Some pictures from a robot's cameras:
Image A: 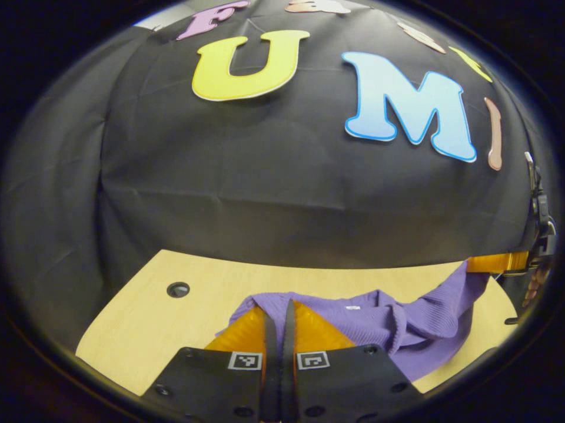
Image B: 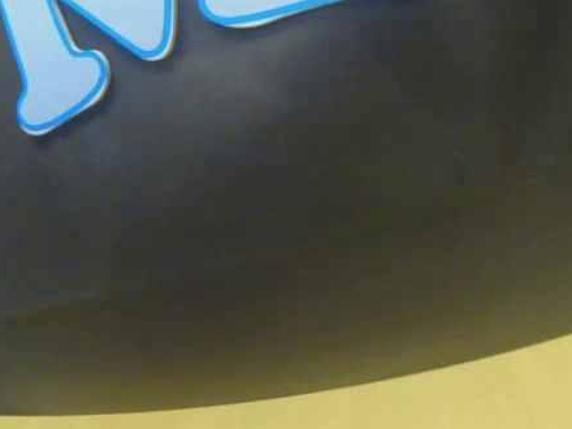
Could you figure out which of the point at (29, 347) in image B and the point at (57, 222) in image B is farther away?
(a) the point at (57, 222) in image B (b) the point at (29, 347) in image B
(b) the point at (29, 347) in image B
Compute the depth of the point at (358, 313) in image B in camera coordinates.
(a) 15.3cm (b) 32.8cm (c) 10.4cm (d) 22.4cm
(b) 32.8cm
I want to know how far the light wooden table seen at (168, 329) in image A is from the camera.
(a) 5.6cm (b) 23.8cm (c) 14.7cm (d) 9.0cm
(b) 23.8cm
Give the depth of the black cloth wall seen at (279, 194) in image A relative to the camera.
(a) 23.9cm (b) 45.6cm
(b) 45.6cm
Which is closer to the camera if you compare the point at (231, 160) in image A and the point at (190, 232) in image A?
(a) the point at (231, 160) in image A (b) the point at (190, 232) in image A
(a) the point at (231, 160) in image A
